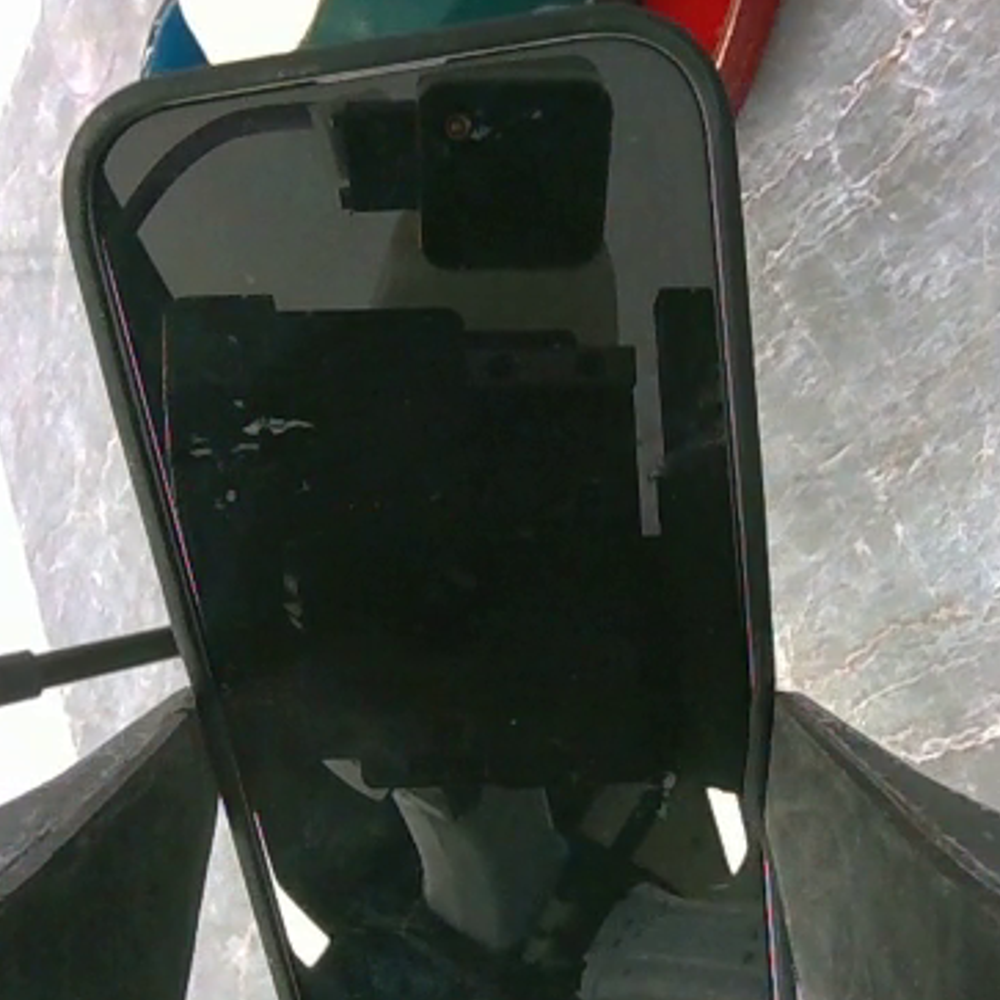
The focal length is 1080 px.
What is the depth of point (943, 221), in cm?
25.6
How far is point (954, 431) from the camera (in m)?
0.263
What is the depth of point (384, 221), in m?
0.120
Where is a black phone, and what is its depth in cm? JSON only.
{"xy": [414, 287], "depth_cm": 12.2}
